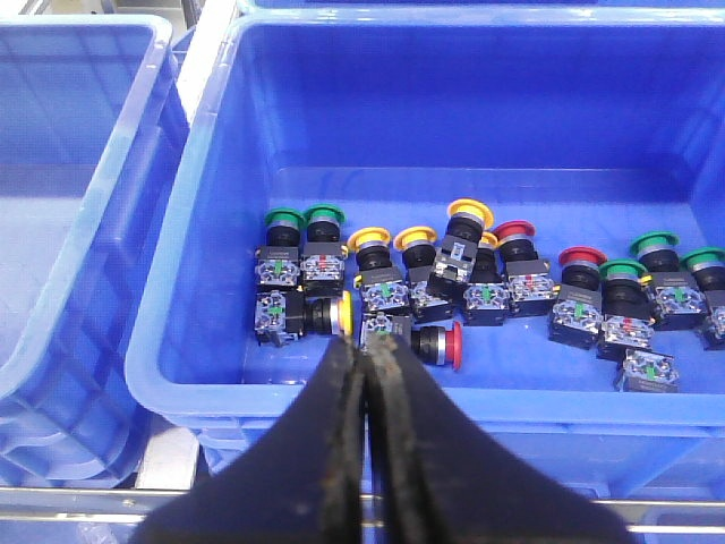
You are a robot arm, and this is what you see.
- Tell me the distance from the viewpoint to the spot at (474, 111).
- I'd say 0.491 metres.
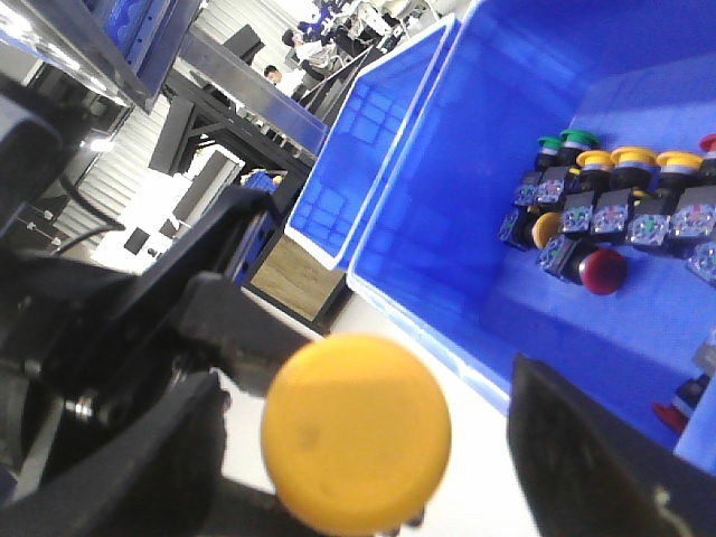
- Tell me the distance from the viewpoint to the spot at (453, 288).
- I'd say 0.604 metres.
